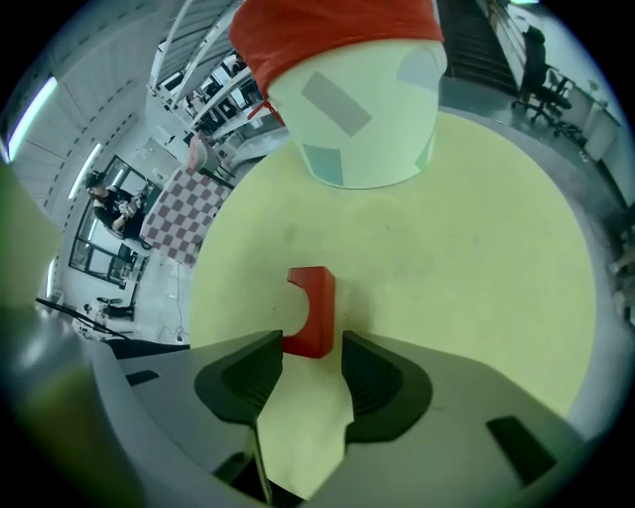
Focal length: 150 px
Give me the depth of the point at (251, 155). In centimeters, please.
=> Around 167.7 centimeters
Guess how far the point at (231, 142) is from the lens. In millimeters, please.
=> Around 1959 millimeters
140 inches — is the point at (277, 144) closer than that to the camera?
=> Yep
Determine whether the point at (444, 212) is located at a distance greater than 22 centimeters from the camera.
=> Nope
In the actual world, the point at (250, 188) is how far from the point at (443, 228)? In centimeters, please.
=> Around 28.9 centimeters
